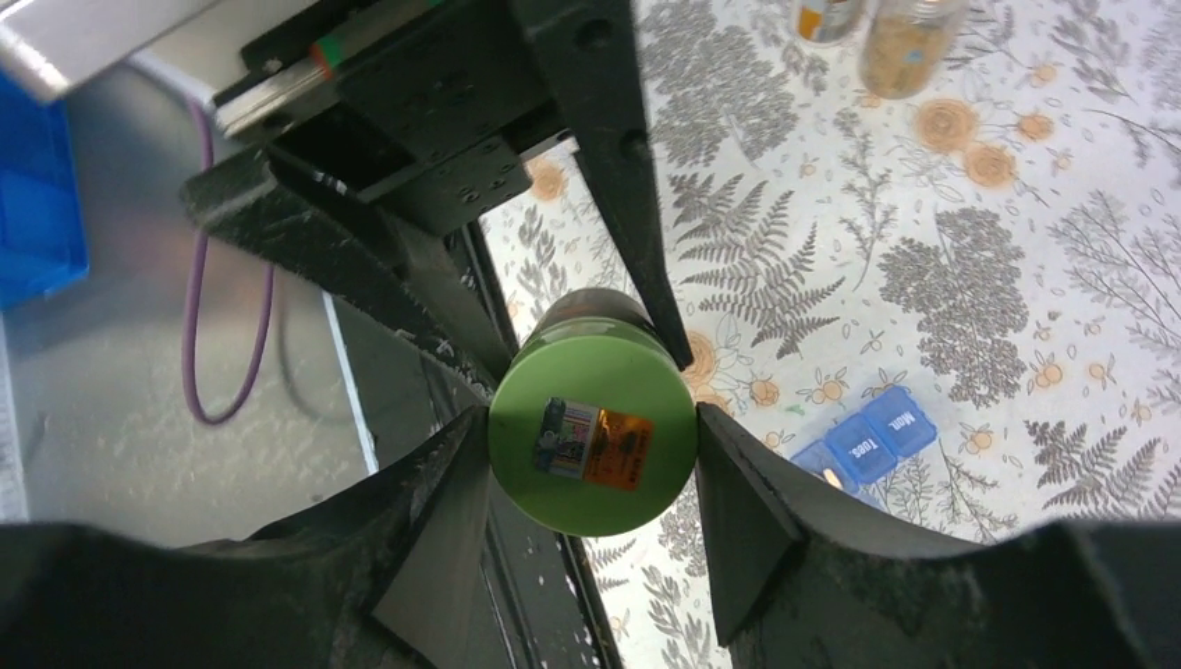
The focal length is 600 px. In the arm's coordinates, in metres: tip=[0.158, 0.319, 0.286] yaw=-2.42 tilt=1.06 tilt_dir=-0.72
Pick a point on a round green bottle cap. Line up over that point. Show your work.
Round green bottle cap: at (592, 417)
Going straight down, the gripper lands at: (593, 415)
Offset right in the image ≈ 0.002 m
Offset up in the image ≈ -0.001 m
Image right, in the arm's axes = (cos(yaw), sin(yaw)) = (cos(-2.42), sin(-2.42)) = (-0.751, -0.661)
Image up, in the arm's axes = (-sin(yaw), cos(yaw)) = (0.661, -0.751)
Move = offset right × image right + offset up × image up = 0.002 × (-0.751, -0.661) + (-0.001) × (0.661, -0.751) = (-0.002, -0.001) m
Target = tip + move = (0.158, 0.319) + (-0.002, -0.001) = (0.156, 0.318) m
Distance to move = √((-0.002)² + (-0.001)²) = 0.002 m
Lined up already (within 0.02 m)? 0.002 < 0.02, so yes
